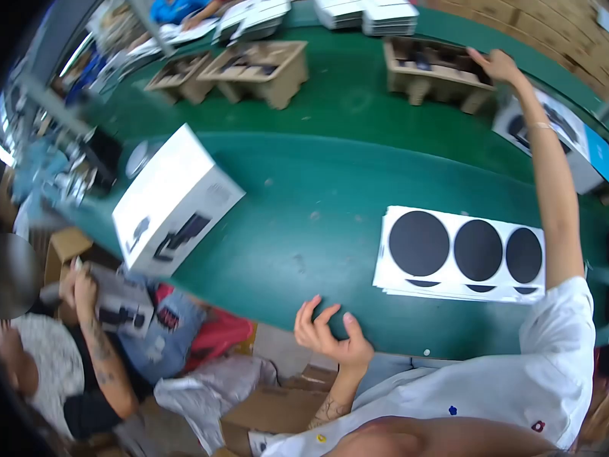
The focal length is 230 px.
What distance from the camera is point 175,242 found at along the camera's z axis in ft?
1.174

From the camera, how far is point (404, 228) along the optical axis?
31.2 cm

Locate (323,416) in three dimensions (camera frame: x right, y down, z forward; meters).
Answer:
(0.020, 0.329, 0.309)

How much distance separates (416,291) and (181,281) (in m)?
0.434

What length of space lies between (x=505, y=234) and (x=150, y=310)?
0.874m

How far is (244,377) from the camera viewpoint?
0.720 metres

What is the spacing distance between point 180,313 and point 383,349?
1.877ft

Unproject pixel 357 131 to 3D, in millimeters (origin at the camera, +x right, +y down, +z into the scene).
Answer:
(101, -192, 422)

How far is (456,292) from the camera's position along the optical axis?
278 millimetres

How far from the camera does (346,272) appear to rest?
1.166ft

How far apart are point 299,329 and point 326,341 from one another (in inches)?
1.81

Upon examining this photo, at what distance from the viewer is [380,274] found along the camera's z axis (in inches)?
12.43

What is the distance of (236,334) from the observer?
1011 millimetres

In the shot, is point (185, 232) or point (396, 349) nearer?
point (396, 349)

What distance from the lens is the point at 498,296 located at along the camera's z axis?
0.841 feet

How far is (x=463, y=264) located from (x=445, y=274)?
0.033 m

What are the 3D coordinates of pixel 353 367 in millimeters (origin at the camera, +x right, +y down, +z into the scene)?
(67, 210, 300)

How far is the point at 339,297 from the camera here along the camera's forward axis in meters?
0.349

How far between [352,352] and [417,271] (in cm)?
14.4
